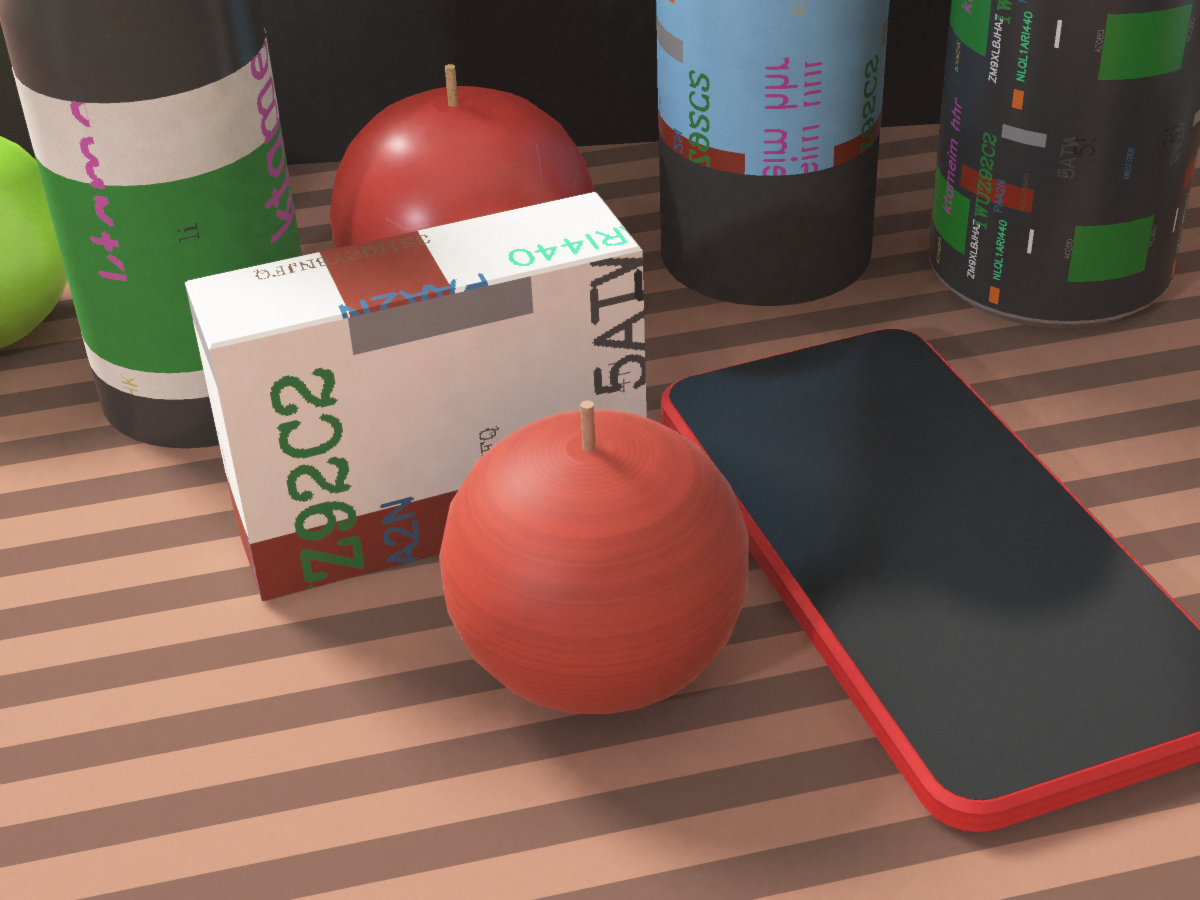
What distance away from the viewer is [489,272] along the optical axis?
0.36 m

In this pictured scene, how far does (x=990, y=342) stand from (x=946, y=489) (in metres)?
0.07

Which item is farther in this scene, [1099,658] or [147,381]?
[147,381]

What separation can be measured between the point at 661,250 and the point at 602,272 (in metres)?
0.13

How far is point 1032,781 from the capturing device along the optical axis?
322 mm

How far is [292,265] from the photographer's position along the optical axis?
363 millimetres

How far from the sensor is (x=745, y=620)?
1.220 feet

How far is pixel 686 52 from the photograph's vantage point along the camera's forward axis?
436mm

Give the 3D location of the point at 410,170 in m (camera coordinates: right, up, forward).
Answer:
(-0.046, 0.068, 0.420)

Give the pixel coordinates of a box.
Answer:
(407,375)

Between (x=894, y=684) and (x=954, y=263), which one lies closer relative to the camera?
(x=894, y=684)

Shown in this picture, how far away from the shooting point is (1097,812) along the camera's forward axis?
32.6cm

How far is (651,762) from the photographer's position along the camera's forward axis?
340 millimetres

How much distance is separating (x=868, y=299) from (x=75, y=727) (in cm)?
23.7

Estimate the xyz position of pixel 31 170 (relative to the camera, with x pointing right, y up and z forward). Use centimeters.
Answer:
(-14.7, 7.2, 44.7)

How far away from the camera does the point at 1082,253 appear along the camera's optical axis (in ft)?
1.44

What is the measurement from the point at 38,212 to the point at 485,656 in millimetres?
193

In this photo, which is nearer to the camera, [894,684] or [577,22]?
[894,684]
